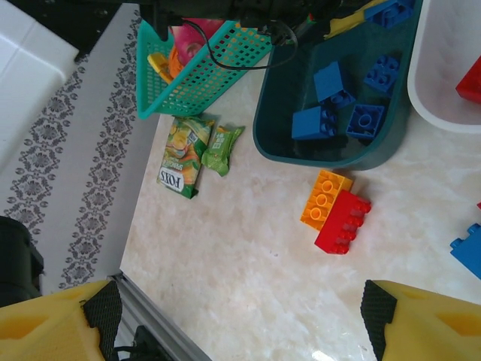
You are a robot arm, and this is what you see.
the orange lego near (323, 197) left-right relation to gripper	right
the red lego near (343, 222) fingertip range	8.6 inches
the orange lego near (323, 197) forward separation from the fingertips along the gripper's pointing direction	8.6 inches
